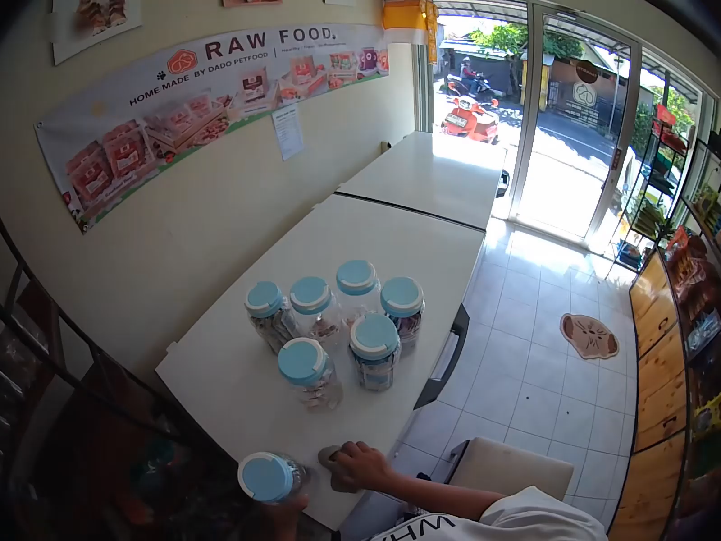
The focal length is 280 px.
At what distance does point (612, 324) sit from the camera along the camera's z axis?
143.1 centimetres

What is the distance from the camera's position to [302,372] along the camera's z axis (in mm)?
450

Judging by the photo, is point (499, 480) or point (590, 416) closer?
point (499, 480)

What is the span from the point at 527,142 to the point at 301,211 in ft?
6.346

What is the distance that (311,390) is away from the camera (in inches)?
21.17

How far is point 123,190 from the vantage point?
22.54 inches

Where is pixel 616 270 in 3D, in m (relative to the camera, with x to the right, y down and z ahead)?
(2.568, 0.000, 1.876)

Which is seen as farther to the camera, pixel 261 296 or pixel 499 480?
pixel 499 480

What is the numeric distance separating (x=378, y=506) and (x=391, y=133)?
267.1 centimetres

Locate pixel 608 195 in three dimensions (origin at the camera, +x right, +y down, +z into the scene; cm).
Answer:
(225.1, -68.2, 166.7)

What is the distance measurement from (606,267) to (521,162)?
1311 mm

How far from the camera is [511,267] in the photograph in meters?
2.010

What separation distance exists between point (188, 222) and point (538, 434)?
1934 mm

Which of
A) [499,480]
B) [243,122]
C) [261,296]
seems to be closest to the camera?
[261,296]

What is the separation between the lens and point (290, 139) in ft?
3.648

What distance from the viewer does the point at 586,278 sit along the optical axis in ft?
6.484

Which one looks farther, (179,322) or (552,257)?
(552,257)

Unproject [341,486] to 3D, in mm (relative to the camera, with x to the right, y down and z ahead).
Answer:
(-39, 451, 447)

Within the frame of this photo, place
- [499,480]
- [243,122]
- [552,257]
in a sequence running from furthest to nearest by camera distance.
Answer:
[552,257], [243,122], [499,480]

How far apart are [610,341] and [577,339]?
1.141ft

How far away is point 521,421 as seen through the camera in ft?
3.864

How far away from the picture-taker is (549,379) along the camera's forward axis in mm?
1310

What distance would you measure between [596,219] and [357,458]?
2.723m
